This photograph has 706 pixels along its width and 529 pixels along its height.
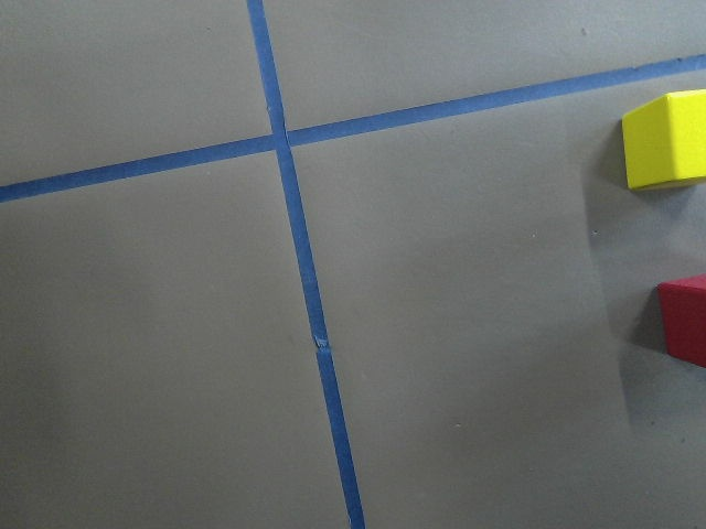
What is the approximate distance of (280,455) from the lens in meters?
0.33

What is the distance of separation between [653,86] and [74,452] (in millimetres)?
446

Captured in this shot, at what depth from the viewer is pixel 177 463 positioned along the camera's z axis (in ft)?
1.09

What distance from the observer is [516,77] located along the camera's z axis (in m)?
0.33

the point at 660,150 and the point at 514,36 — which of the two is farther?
the point at 514,36

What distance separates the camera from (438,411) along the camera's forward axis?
0.34 meters

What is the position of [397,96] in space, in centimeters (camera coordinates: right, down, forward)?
(2.8, -11.0, 33.1)

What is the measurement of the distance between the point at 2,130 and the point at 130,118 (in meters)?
0.08

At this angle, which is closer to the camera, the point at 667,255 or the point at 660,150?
the point at 660,150

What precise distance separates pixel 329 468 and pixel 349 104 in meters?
0.24

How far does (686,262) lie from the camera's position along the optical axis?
33.7 cm

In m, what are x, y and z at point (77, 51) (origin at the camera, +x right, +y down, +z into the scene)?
(-0.175, -0.138, 0.325)

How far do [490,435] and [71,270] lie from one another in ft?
0.96

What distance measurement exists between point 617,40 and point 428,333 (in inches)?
8.95

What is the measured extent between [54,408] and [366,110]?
0.28 m

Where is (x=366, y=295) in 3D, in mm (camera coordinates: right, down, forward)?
(9, 18, 333)

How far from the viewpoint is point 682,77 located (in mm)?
334

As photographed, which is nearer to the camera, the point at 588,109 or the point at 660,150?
the point at 660,150

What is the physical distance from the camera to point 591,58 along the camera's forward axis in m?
0.33

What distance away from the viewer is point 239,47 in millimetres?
327

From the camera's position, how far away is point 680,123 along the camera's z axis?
0.29 m
